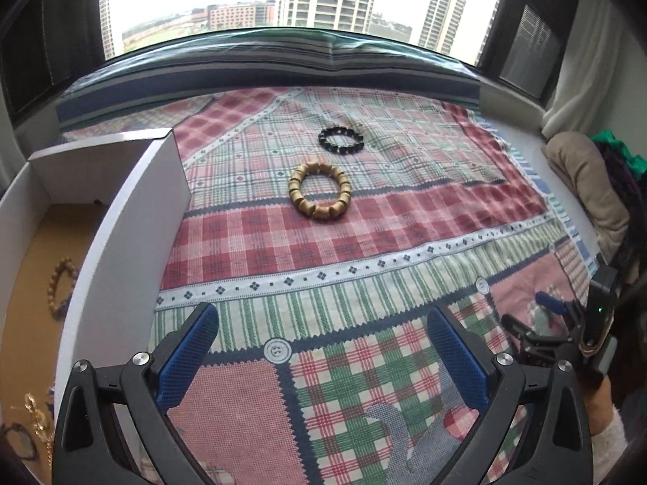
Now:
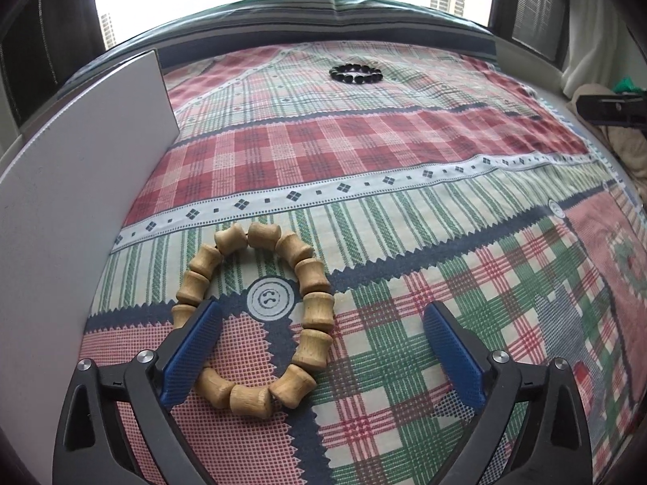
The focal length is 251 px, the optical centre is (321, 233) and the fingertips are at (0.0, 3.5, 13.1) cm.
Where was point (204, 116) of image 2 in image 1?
[211, 181]
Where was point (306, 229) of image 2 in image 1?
[297, 307]
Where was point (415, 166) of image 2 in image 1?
[373, 256]
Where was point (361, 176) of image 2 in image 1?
[334, 266]
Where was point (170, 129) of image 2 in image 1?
[184, 196]
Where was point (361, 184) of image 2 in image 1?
[333, 273]
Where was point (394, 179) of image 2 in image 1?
[357, 268]
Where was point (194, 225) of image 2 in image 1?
[223, 299]
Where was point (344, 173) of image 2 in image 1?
[323, 263]
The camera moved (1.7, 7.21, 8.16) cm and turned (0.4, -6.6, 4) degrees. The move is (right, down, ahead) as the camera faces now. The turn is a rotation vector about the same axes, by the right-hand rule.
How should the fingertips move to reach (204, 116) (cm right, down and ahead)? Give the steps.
Same point in image 1: (211, 181)
Lens distortion: too large to triangulate
Depth by eye ≈ 23.5 cm
Right of the camera ≈ -13.0 cm
Down from the camera ≈ -13.1 cm
Offset = (right, down, depth) - fingertips = (-13.0, -13.1, 23.5) - (0.0, 3.5, 13.1) = (-13.0, -16.6, 10.4) cm
Between the fingers? no
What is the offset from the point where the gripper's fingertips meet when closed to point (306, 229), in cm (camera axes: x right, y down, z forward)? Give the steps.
Same point in image 1: (297, 307)
Lens distortion: small
With the camera's turn undone = (297, 307) rotated by (-0.4, 6.6, -4) degrees = (331, 309)
Disparity in y = 309 - 229 = 80 px
Pixels from centre = 309 - 233 = 76 px
Depth = (focal length * move down - pixels from centre * move ahead) / disparity = (251 * 7.21 - 76 * 8.16) / 80 = (1809.71 - 620.16) / 80 = 1189.55 / 80 = 14.9 cm
Right of the camera = (x - centre x) * depth / focal length = (306 - 321) * 14.9 / 251 = -0.9 cm
Down from the camera = (y - centre y) * depth / focal length = (229 - 233) * 14.9 / 251 = -0.2 cm
Offset = (right, down, depth) - fingertips = (-0.9, -0.2, 14.9) - (0.0, 3.5, 13.1) = (-0.9, -3.7, 1.8) cm
Between the fingers? no
